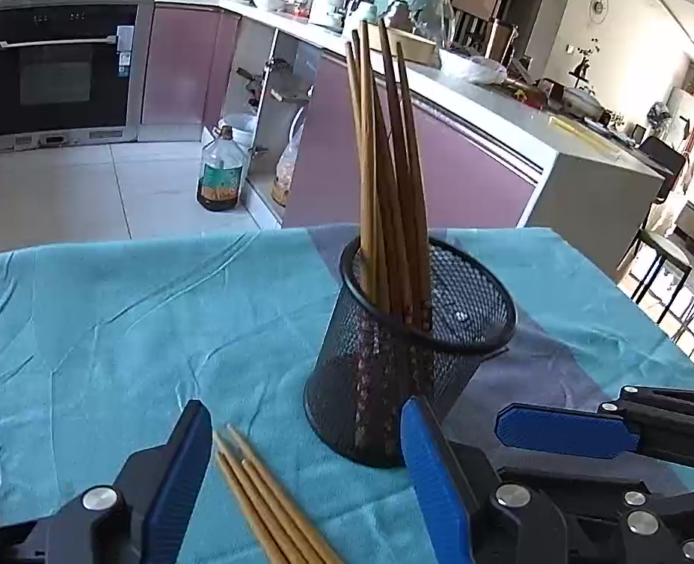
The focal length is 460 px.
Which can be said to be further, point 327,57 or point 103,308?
point 327,57

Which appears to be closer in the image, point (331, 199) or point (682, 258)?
point (331, 199)

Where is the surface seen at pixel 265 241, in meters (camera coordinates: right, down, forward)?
(-0.064, -0.032, 0.361)

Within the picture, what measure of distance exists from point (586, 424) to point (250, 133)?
1.836 m

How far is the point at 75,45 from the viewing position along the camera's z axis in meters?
1.664

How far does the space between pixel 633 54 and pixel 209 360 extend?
602.5 centimetres

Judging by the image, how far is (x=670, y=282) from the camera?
9.823ft

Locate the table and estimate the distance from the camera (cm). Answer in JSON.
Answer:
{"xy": [62, 333], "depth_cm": 23.7}

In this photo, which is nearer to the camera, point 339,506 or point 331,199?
point 339,506

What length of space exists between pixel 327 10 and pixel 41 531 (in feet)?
6.033

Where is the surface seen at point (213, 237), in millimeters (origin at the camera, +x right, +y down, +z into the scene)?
(-103, -35, 346)

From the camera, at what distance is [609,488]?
0.115 m

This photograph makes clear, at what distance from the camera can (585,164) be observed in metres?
0.742

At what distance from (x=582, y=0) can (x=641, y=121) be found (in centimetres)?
217.2

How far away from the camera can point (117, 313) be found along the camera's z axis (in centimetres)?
26.5

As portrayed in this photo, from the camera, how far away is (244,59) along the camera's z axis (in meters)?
1.822

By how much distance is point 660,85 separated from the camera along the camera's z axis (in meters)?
4.726

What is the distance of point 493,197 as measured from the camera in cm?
81.5
